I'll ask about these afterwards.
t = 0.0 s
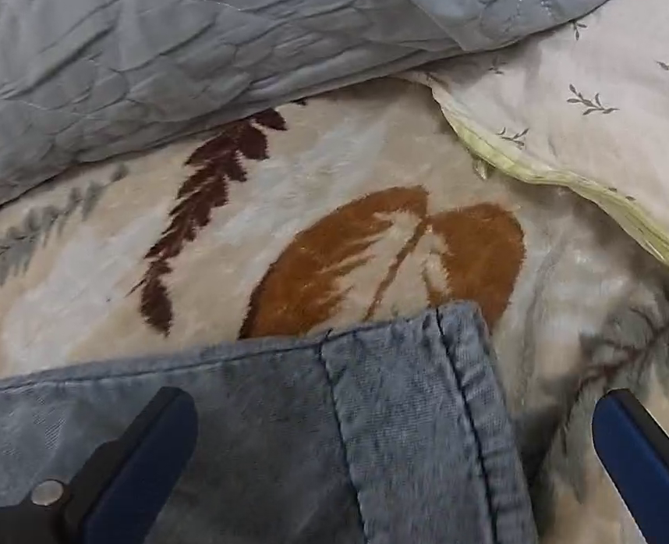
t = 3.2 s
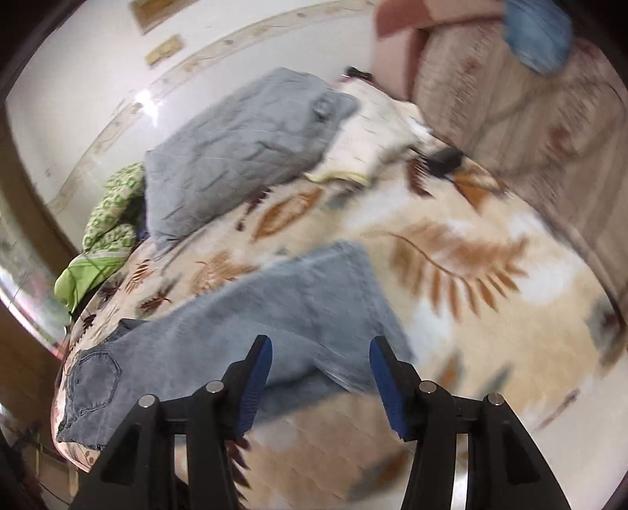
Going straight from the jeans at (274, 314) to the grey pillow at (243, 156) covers 415 millimeters.
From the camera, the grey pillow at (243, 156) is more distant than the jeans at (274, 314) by 251 millimeters.
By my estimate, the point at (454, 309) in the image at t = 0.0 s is 181 millimeters from the camera.
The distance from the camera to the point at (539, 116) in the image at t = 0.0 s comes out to 211 millimeters.
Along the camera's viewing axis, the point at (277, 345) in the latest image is 197 millimeters out.
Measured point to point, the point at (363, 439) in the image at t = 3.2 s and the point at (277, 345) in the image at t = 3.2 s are 105 millimeters apart.
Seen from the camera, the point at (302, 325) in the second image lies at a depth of 211 millimeters.
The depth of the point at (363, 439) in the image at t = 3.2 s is 152 millimeters.
